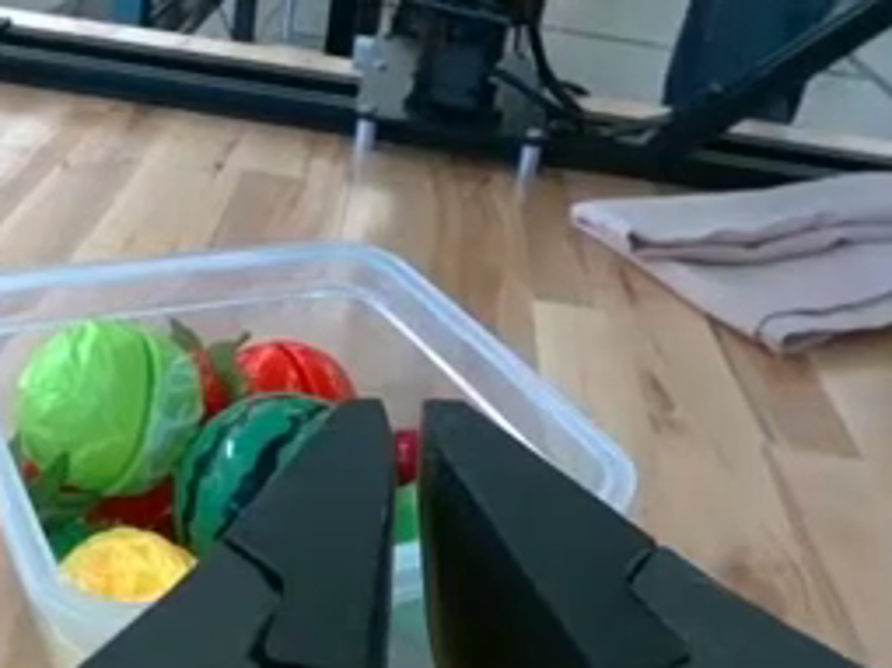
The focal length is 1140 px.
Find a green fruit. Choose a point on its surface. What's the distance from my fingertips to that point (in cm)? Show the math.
Where the fingertips would meet: at (425, 462), depth ≈ 11.0 cm
Green fruit: at (260, 428), depth ≈ 31.6 cm
Ahead = object depth - fingertip depth = 31.6 - 11.0 = 20.6 cm
Right of the fingertips ≈ -2.7 cm
Down from the fingertips ≈ 2.7 cm
Total distance = √(ahead² + right² + down²) = √(20.6² + (-2.7)² + 2.7²) = 21.0 cm
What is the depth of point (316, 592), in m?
0.07
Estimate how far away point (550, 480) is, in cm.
8.6
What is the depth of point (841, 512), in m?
0.43
